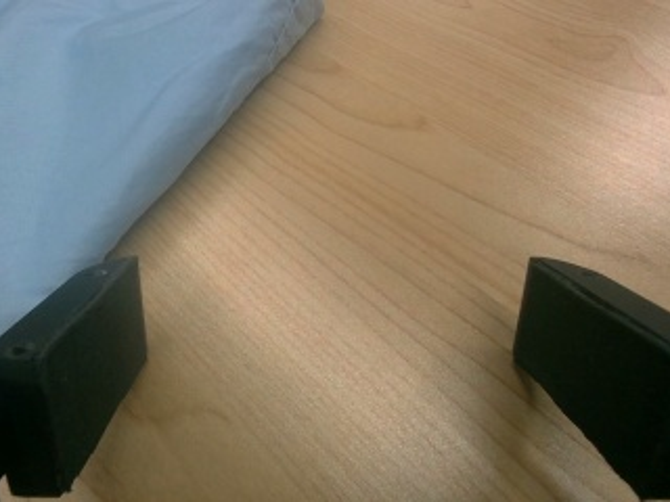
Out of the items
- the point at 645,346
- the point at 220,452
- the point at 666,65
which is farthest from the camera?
the point at 666,65

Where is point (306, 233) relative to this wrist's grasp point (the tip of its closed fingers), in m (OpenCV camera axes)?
(-0.005, -0.011, 0.002)

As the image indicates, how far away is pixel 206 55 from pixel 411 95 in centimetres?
6.3

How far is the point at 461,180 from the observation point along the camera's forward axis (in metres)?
0.127

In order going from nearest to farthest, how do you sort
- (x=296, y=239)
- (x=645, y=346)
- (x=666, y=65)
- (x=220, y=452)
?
(x=645, y=346) → (x=220, y=452) → (x=296, y=239) → (x=666, y=65)

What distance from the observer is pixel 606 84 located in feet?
0.494

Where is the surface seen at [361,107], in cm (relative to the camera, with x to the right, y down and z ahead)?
(0.8, -4.3, 13.8)

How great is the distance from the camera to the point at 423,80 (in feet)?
0.477

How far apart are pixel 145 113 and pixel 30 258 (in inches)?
1.65

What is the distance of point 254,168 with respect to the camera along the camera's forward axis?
124 mm

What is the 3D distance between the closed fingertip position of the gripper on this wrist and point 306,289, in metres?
0.008

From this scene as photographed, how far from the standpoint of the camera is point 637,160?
13.6 centimetres

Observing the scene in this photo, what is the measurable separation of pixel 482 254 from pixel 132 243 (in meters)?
0.087

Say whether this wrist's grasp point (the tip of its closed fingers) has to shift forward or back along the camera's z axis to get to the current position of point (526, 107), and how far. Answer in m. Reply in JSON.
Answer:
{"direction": "forward", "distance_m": 0.030}

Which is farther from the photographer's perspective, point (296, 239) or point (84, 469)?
point (296, 239)

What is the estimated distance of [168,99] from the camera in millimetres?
106

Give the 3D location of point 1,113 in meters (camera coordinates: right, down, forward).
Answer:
(-0.082, -0.034, 0.104)

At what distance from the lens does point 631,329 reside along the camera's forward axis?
6.7 cm

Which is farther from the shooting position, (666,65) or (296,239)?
(666,65)

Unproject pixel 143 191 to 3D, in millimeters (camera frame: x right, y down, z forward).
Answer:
(-44, -14, 101)

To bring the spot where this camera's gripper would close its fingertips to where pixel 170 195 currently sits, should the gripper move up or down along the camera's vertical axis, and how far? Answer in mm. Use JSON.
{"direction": "up", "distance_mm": 21}

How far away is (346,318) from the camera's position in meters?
0.105

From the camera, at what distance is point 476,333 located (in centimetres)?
10.6

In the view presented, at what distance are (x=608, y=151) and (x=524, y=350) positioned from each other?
0.072m

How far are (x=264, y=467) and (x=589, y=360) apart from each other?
2.38 inches

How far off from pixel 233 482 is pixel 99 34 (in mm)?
120

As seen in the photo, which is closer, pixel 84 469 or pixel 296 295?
pixel 84 469
